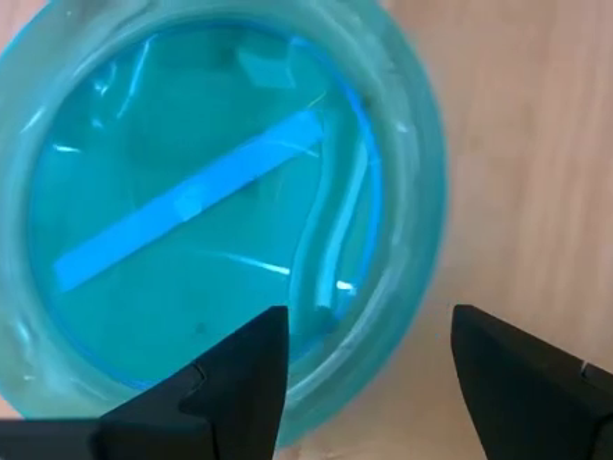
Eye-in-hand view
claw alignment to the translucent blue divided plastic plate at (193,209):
5.0 centimetres to the left and 2.2 centimetres up
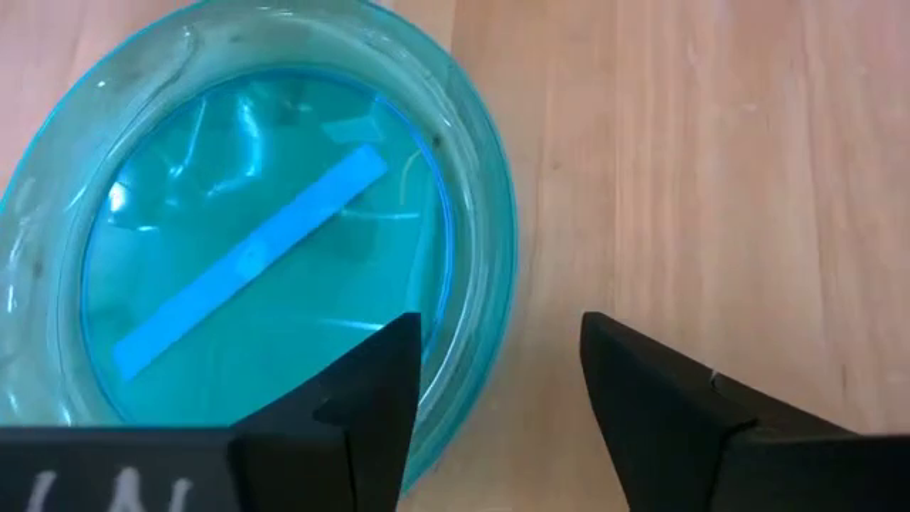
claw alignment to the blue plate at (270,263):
6.1 centimetres to the left and 1.2 centimetres up
